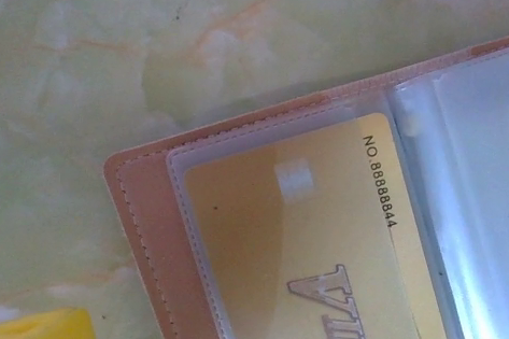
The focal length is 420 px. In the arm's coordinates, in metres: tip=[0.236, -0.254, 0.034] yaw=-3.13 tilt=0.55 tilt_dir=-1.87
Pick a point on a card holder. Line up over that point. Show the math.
Card holder: pixel (153, 239)
Spot straight below the gripper: (293, 288)
Error right in the picture: about -0.036 m
Error up in the picture: about 0.011 m
Picture right, in the arm's axes = (cos(yaw), sin(yaw)) = (cos(-3.13), sin(-3.13)) = (-1.000, -0.012)
Picture up, in the arm's axes = (-sin(yaw), cos(yaw)) = (0.012, -1.000)
Move = error right * picture right + error up * picture up = -0.036 * (-1.000, -0.012) + 0.011 * (0.012, -1.000) = (0.036, -0.011) m
New position = tip + move = (0.236, -0.254) + (0.036, -0.011) = (0.272, -0.265) m
Length of the move = sqrt(0.036^2 + (-0.011)^2) = 0.038 m
Lined up already (within 0.02 m)? 0.038 >= 0.02, so no
